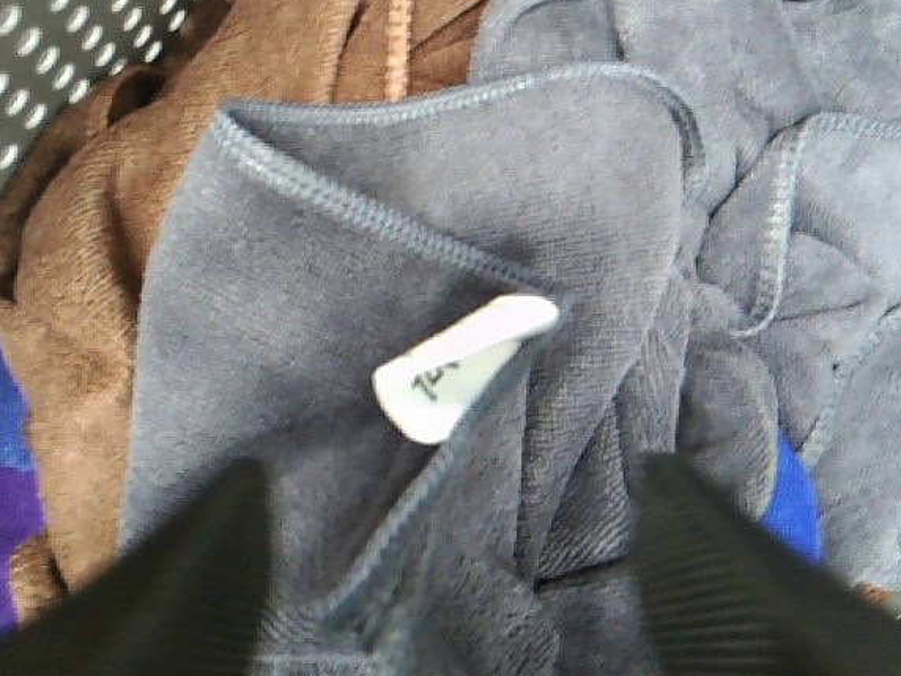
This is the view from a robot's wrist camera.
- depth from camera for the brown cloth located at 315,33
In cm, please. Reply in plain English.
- Approximately 17.2 centimetres.
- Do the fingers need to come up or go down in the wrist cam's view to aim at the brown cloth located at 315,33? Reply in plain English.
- Up in the wrist-cam view.
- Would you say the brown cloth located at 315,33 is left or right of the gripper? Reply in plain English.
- Easy: left.
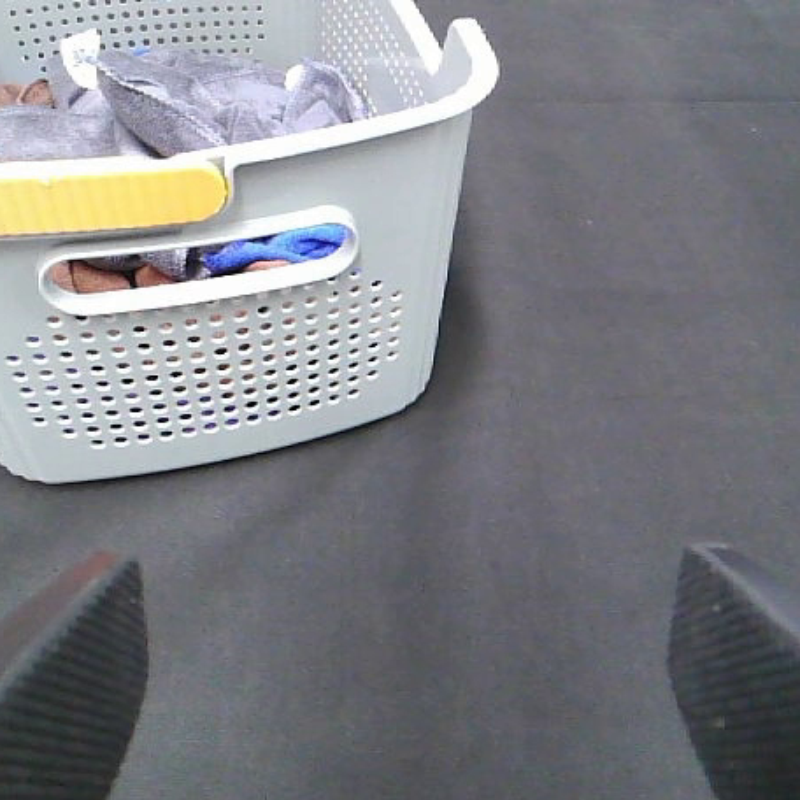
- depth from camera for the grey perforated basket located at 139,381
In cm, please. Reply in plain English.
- Approximately 37.9 centimetres.
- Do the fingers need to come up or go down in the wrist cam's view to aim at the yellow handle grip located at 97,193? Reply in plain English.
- Up in the wrist-cam view.
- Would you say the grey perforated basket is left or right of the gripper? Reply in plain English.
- Easy: left.
